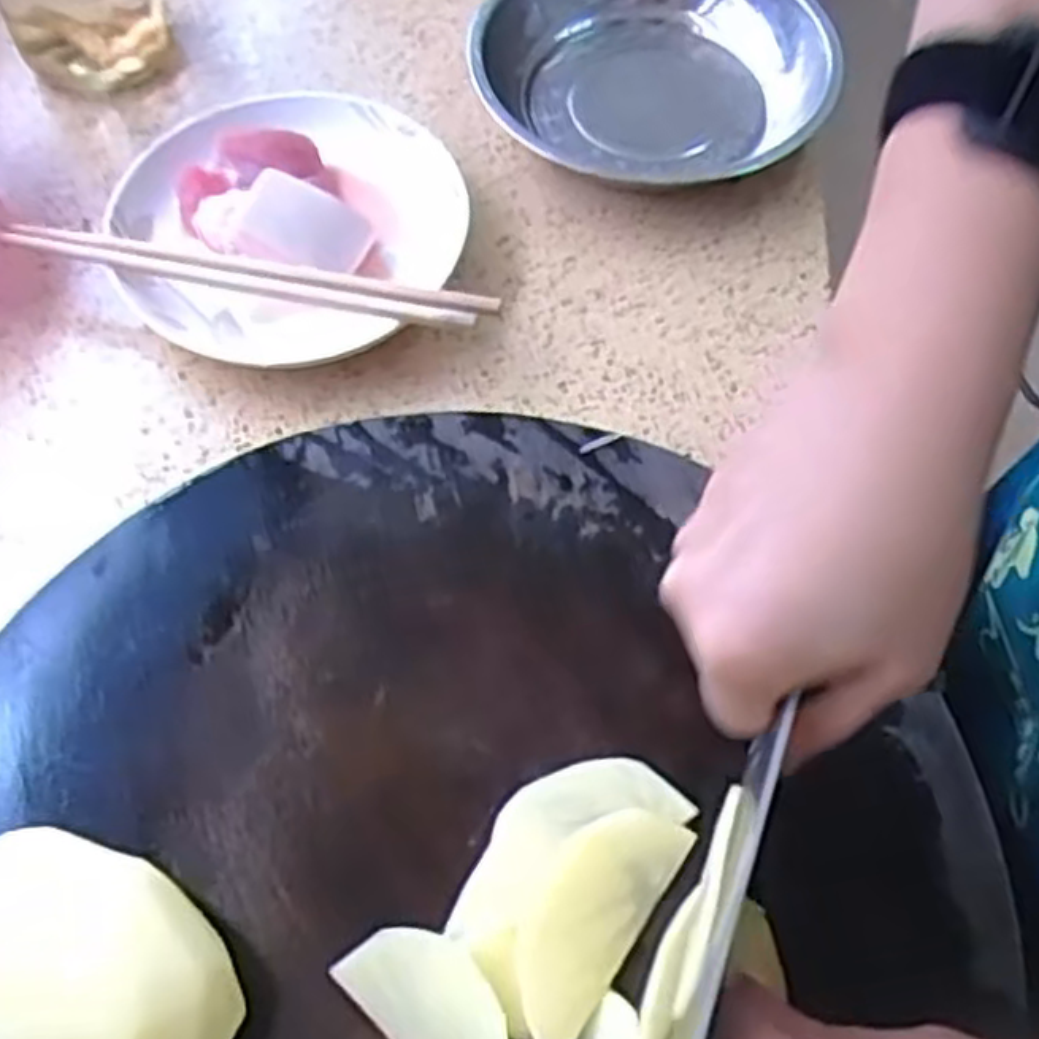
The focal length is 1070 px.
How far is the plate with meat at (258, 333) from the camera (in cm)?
53.1
